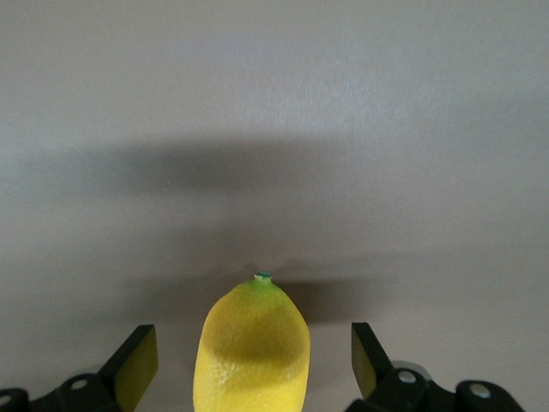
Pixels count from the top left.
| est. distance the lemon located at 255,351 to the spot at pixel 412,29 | 17.3 cm |
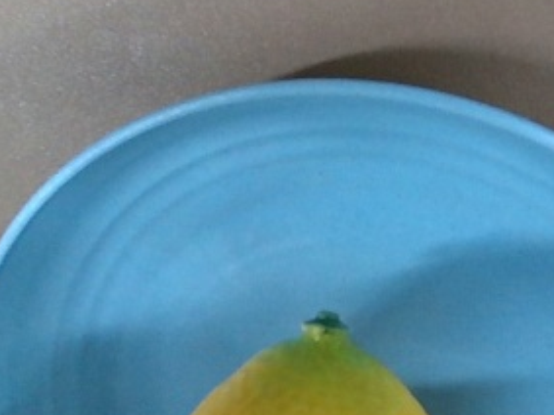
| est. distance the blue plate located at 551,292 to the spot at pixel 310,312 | 5.8 cm |
